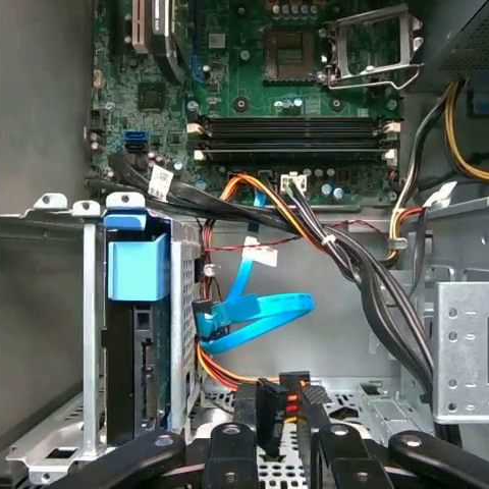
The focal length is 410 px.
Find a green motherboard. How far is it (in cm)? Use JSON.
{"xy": [250, 96], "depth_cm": 31.8}
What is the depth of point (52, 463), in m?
0.180
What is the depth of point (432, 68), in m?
0.283
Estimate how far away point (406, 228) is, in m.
0.296
